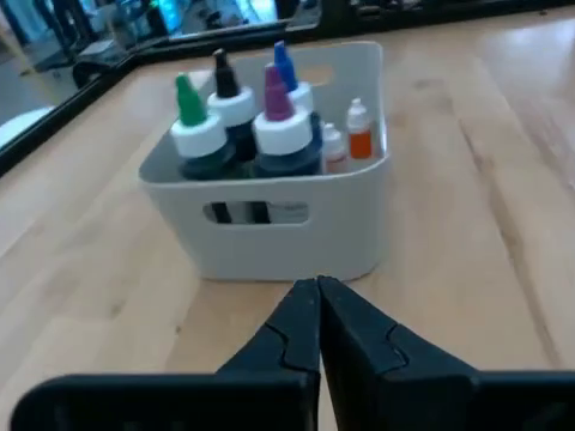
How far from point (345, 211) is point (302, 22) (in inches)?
21.46

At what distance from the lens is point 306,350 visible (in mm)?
66

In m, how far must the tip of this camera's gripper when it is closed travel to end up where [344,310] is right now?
0.028

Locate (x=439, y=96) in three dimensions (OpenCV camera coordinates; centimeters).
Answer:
(15.6, -12.3, 40.4)

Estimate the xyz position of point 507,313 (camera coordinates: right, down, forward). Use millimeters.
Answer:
(113, 50, 200)

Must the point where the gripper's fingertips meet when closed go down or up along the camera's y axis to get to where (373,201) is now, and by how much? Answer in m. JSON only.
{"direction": "up", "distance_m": 0.027}

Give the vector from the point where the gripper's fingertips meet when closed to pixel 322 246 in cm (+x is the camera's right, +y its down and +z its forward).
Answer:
(1.2, -0.4, 10.3)

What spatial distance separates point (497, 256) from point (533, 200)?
0.061 metres

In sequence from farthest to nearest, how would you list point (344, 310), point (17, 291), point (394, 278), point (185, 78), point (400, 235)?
point (17, 291)
point (400, 235)
point (394, 278)
point (185, 78)
point (344, 310)

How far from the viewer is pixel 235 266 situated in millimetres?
238

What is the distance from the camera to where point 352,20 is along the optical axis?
23.88 inches

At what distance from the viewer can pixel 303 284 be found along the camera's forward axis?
0.330ft

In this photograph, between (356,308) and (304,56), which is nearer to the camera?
(356,308)

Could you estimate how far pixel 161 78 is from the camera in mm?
622

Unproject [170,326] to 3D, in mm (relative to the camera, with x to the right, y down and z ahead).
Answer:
(-70, 66, 230)

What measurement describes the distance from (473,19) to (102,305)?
0.619 metres

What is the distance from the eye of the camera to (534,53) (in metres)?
0.444

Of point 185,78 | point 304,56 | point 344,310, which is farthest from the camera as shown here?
point 304,56

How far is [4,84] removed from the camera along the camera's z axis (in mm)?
4309

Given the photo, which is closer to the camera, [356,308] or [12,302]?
[356,308]

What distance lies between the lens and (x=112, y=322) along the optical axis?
23.9cm

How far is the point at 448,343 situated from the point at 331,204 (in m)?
0.090

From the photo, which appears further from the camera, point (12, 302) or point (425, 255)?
point (12, 302)

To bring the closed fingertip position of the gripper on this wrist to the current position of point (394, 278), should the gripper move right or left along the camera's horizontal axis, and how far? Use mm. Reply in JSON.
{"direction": "right", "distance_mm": 56}

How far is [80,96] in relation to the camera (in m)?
0.577

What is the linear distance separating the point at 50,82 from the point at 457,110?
4.679 metres

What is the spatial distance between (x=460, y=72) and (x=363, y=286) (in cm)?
32.8
